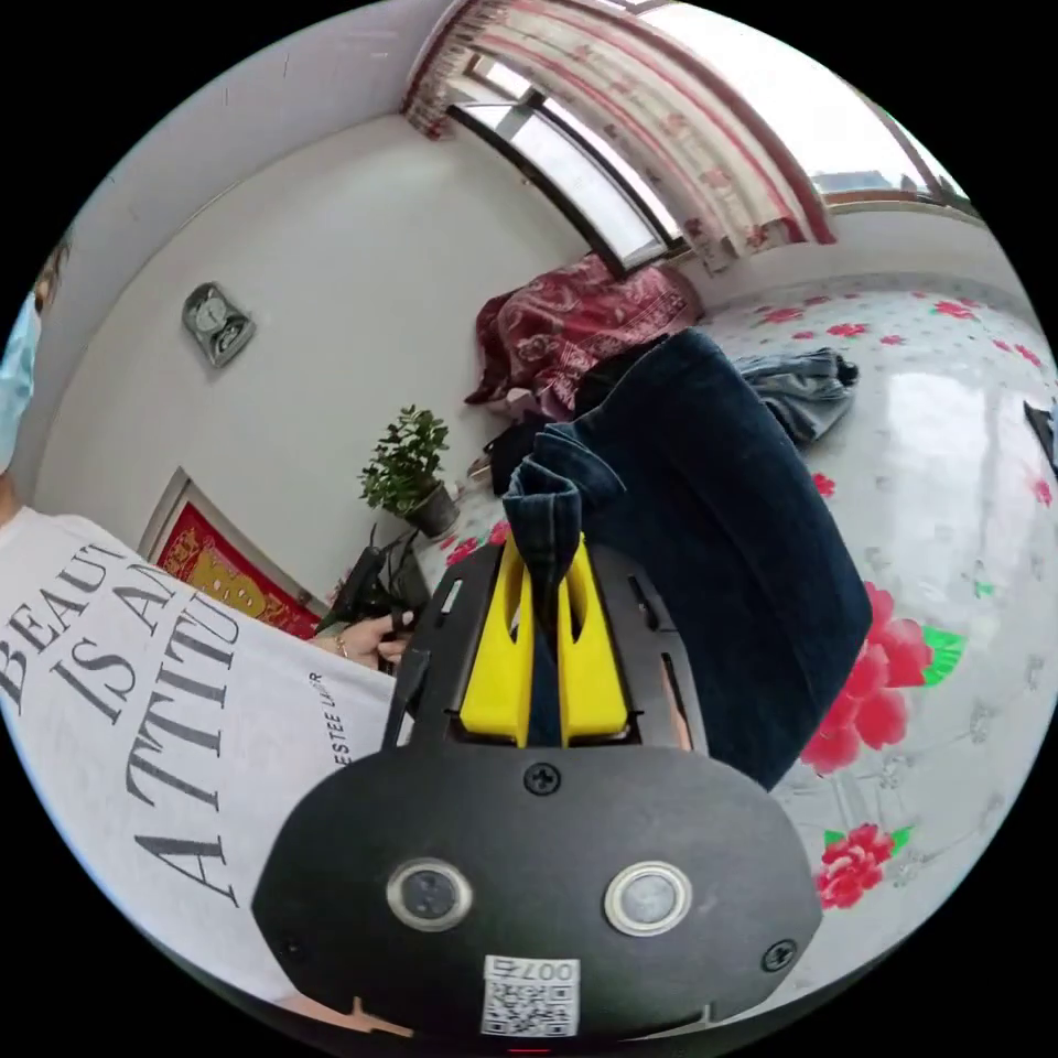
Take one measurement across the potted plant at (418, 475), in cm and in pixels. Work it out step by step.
Physical size ≈ 42.0 cm
Edge pixels: (398, 516), (444, 424)
Size in the image = √((444 − 398)² + (516 − 424)²) = 103 px
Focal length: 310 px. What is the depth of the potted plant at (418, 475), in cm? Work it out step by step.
Distance = focal length × physical size ÷ size in the image = 310 × 42.0 ÷ 103 = 126.4 cm
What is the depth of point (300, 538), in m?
1.417
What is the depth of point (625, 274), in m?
1.382
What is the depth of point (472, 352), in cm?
162.3
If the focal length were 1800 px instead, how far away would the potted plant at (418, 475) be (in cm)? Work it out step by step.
Distance = focal length × physical size ÷ size in the image = 1800 × 42.0 ÷ 103 = 734.0 cm
